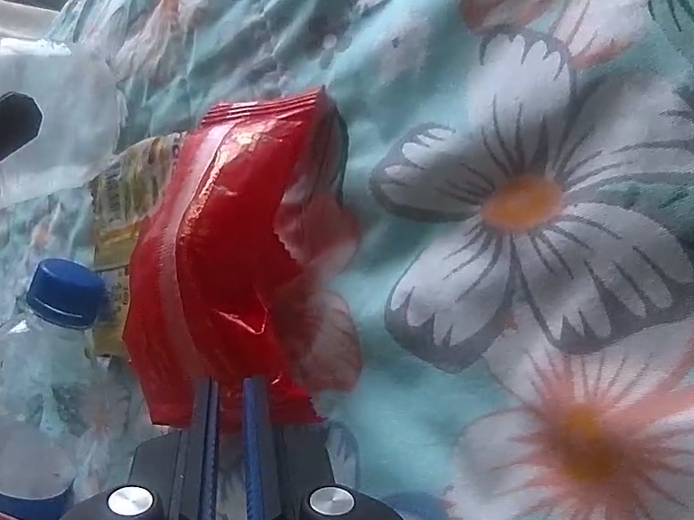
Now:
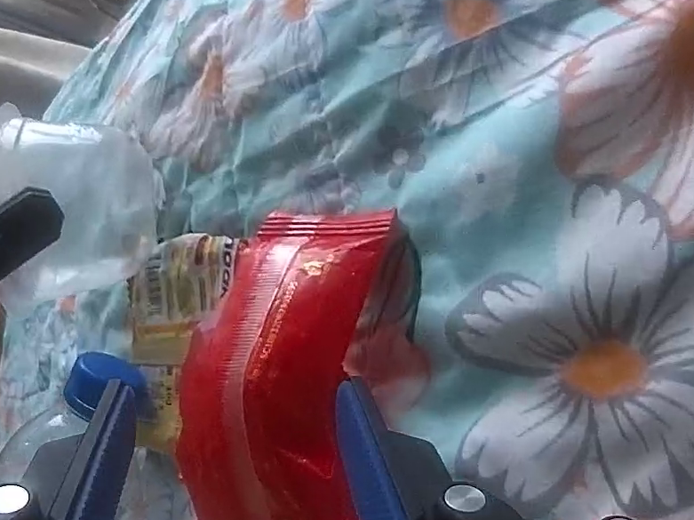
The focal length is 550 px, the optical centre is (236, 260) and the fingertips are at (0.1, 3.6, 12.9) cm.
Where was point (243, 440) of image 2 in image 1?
[178, 303]
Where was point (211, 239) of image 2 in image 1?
[162, 138]
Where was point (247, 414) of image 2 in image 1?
[180, 274]
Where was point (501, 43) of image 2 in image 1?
out of view
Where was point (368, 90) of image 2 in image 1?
out of view
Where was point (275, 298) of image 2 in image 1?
[209, 166]
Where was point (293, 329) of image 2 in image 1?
[223, 190]
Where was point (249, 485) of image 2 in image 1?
[186, 353]
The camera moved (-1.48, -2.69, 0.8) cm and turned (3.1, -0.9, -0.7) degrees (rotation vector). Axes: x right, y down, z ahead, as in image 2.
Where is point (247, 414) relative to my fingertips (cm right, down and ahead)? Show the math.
Match in image 1: (180, 274)
Lens distortion: small
Without the rotation = (180, 274) rotated by (-3.1, 0.9, 0.7) degrees = (188, 303)
Parallax in y = 303 - 414 = -111 px
Pixels from centre = 303 - 260 = 43 px
Depth = (focal length * move down - pixels from centre * move ahead) / parallax = (550 * (-2.69) - 43 * 0.8) / (-111) = (-1479.5 - 34.4) / (-111) = -1513.9 / (-111) = 13.6 cm
Right of the camera = (x - centre x) * depth / focal length = (247 - 236) * 13.6 / 550 = 0.3 cm
Down from the camera = (y - centre y) * depth / focal length = (414 - 260) * 13.6 / 550 = 3.8 cm
Offset = (right, down, depth) - fingertips = (0.3, 3.8, 13.6) - (0.1, 3.6, 12.9) = (0.2, 0.2, 0.7) cm
Between the fingers? maybe
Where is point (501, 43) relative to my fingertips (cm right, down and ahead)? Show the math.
Match in image 1: out of view, so can't triangulate
Depth by eye: about 11.6 cm
Right of the camera: about 6.5 cm
Down from the camera: about -5.3 cm
Offset = (right, down, depth) - fingertips = (6.5, -5.3, 11.6) - (0.1, 3.6, 12.9) = (6.4, -8.9, -1.3) cm
Between the fingers? no
